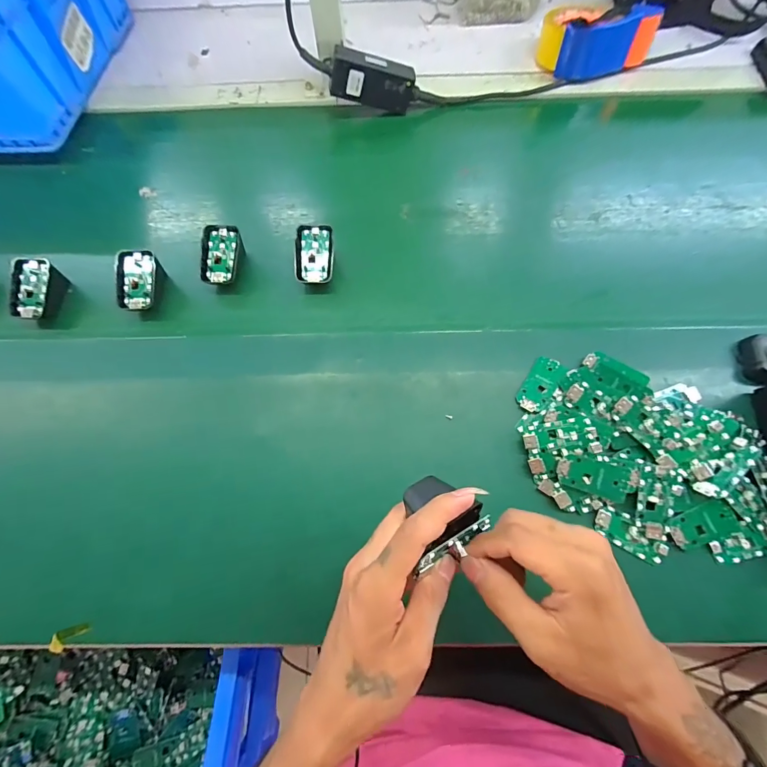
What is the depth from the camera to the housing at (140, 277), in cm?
44.1
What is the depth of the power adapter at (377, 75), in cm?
52.9
